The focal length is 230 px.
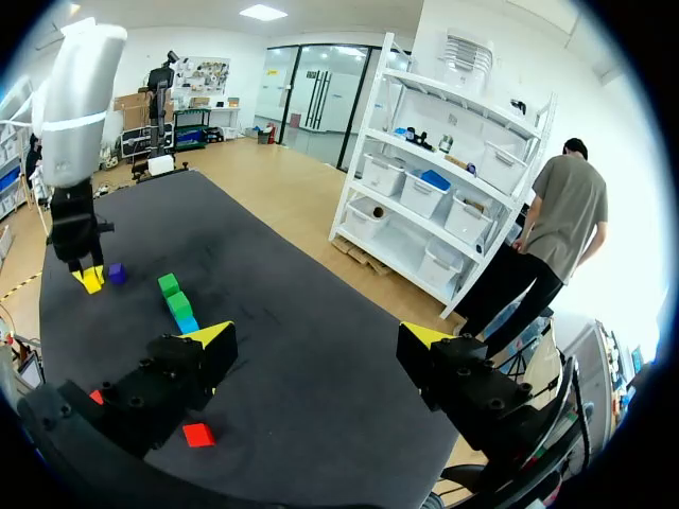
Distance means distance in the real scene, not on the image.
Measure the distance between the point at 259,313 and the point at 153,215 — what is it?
1.495 ft

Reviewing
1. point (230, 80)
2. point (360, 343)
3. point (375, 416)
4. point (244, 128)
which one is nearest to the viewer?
point (375, 416)

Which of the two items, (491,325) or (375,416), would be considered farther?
(491,325)

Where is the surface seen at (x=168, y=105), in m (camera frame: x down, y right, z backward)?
(-2.225, -2.461, -2.328)

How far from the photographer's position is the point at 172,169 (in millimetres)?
2002

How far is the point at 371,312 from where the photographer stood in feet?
1.45

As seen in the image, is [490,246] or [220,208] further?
[490,246]

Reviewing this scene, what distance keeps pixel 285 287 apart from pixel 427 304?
142.2cm

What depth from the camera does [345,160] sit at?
3.39m

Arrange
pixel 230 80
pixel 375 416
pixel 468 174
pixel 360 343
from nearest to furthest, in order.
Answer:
1. pixel 375 416
2. pixel 360 343
3. pixel 468 174
4. pixel 230 80

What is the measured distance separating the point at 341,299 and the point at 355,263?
1.30 metres

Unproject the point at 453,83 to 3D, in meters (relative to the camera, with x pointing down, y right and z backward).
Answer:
(-1.033, 0.806, -0.950)

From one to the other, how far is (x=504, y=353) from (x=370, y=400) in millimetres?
1729

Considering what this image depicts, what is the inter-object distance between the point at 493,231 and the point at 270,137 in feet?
13.08

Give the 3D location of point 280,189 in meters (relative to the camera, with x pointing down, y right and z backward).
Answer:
(-0.660, -0.508, -2.467)

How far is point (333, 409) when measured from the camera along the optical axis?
0.27 metres

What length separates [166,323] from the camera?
300mm

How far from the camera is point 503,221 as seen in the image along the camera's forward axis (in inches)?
48.48

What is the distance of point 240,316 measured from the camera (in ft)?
1.19

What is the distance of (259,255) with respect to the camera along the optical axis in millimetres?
502

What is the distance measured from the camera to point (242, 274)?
17.47 inches

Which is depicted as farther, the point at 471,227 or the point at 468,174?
the point at 471,227

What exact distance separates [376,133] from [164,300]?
1482mm
